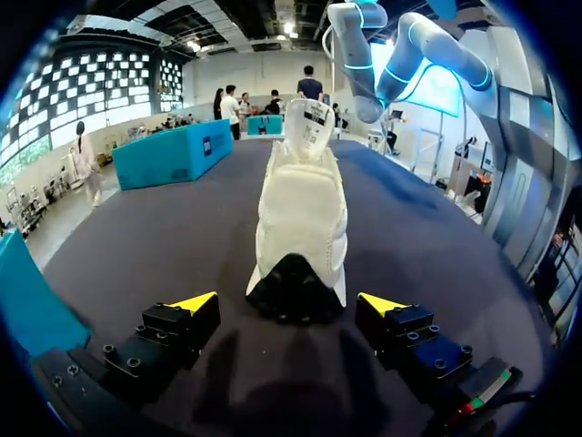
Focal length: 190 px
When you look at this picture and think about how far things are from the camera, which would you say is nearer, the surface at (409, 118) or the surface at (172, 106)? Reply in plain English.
Looking at the surface at (409, 118) and the surface at (172, 106), the camera sits closer to the surface at (409, 118).
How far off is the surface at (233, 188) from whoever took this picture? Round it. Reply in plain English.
In camera coordinates, the surface at (233, 188) has a depth of 0.4 meters.
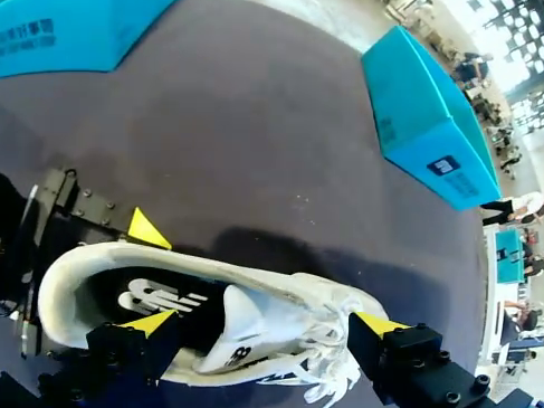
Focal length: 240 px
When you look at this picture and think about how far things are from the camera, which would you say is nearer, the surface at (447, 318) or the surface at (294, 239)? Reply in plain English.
Looking at the surface at (447, 318) and the surface at (294, 239), the camera sits closer to the surface at (294, 239).
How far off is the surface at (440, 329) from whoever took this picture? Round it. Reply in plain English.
In camera coordinates, the surface at (440, 329) has a depth of 0.3 meters.
